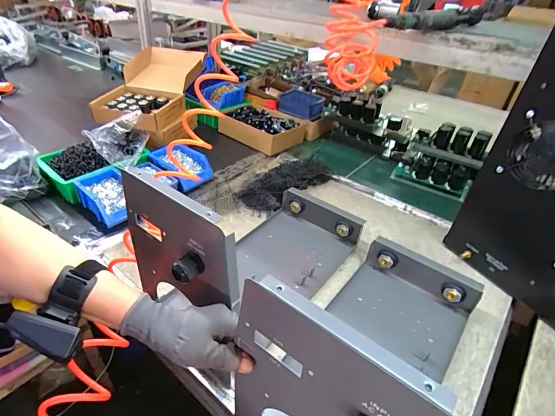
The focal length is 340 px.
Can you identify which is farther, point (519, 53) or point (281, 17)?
point (281, 17)

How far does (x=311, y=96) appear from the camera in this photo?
1245 millimetres

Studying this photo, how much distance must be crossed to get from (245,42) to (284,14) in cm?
122.1

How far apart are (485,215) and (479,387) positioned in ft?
1.08

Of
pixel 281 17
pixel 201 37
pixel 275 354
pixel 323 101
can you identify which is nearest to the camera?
pixel 275 354

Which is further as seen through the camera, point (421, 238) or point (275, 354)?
point (421, 238)

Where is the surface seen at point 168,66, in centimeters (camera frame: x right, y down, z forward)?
(-39.2, -50.7, 119.8)

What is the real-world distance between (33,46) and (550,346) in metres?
2.68

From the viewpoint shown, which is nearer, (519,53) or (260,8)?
(519,53)

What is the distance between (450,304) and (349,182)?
0.44m

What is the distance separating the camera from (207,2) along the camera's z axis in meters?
1.06

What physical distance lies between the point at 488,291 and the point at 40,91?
70.72 inches

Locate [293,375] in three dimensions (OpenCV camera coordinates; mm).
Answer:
(14, 152, 315)

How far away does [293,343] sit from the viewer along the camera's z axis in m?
0.29

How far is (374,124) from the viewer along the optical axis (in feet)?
3.78

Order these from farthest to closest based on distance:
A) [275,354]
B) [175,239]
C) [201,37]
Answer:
[201,37]
[175,239]
[275,354]

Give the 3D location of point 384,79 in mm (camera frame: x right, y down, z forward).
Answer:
(513, -623, 1725)

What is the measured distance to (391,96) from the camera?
1692 millimetres

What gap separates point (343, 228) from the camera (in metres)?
0.78

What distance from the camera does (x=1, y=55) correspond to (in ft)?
5.73

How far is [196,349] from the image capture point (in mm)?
342

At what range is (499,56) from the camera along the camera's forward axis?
69.9cm

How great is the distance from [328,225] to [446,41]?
0.45 meters
